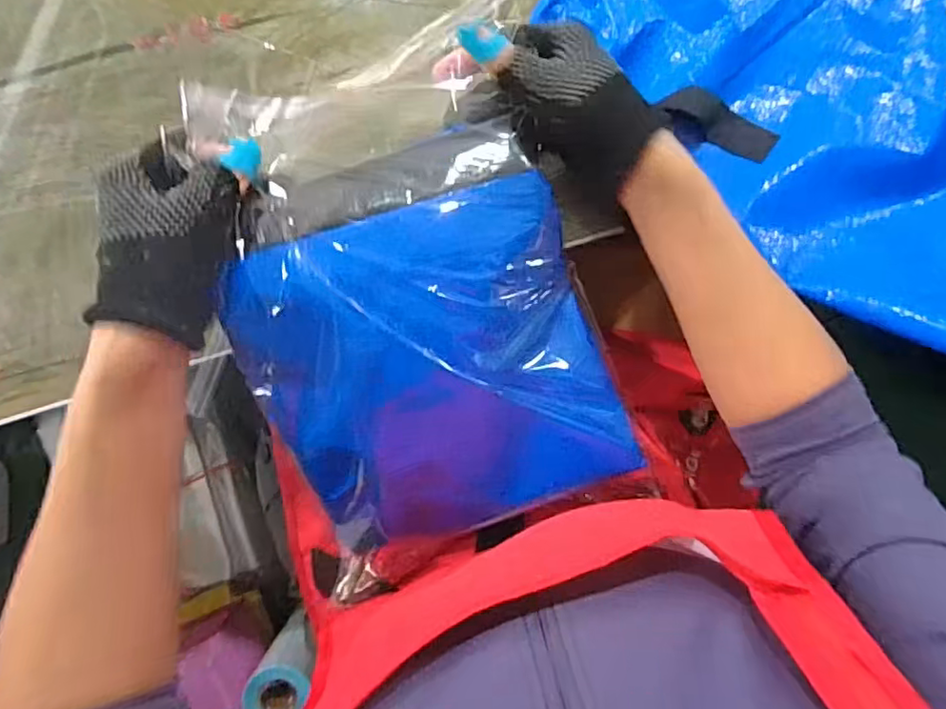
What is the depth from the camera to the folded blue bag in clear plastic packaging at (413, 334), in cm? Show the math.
Edge pixels: (212, 85), (384, 585)
Physical size across the line of sight ≈ 31.1 cm
Size in the image = √((384 − 212)² + (585 − 85)²) = 529 px
Focal length ≈ 600 px
Distance = focal length × physical size ÷ size in the image = 600 × 31.1 ÷ 529 = 35.3 cm
